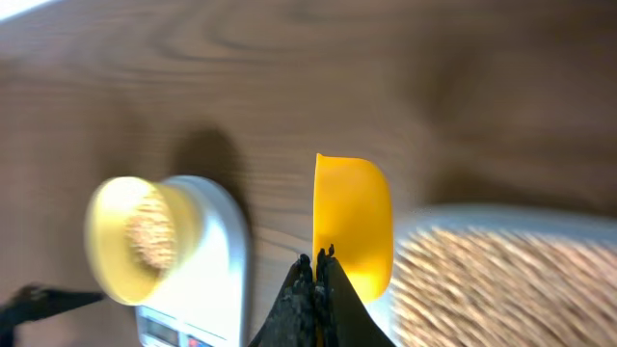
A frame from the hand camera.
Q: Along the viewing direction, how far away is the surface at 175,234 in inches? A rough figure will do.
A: 11
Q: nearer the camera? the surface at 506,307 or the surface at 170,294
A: surface at 506,307
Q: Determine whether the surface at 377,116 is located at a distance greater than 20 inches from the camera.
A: No
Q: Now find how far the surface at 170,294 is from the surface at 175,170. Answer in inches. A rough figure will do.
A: 6
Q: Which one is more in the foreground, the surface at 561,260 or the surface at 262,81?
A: surface at 561,260
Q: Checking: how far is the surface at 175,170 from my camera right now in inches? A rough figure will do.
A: 15
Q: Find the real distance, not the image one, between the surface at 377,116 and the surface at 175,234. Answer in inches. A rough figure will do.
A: 8
